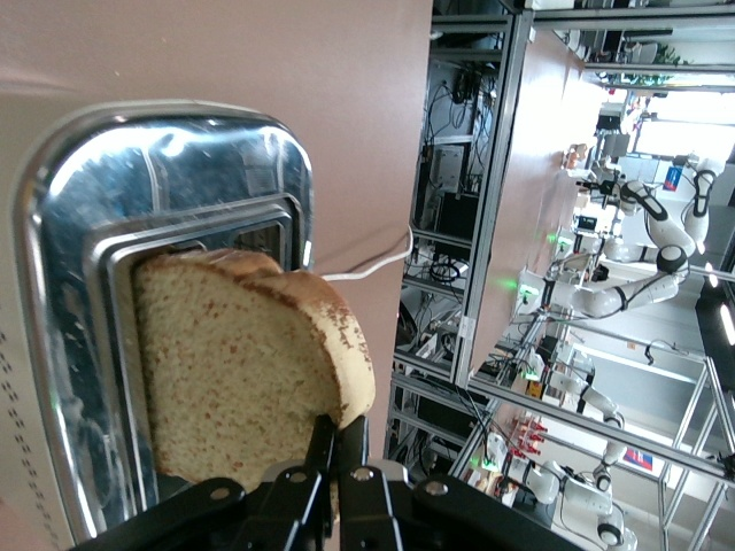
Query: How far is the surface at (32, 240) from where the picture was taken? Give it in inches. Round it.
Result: 6 in, roughly.
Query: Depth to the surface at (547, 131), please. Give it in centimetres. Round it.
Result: Maybe 164 cm.
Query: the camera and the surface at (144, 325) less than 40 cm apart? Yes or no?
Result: yes
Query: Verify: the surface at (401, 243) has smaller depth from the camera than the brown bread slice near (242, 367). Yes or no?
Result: no
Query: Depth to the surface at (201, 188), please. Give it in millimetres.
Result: I'd estimate 187 mm.
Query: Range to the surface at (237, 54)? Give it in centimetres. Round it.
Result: Somewhere near 40 cm.
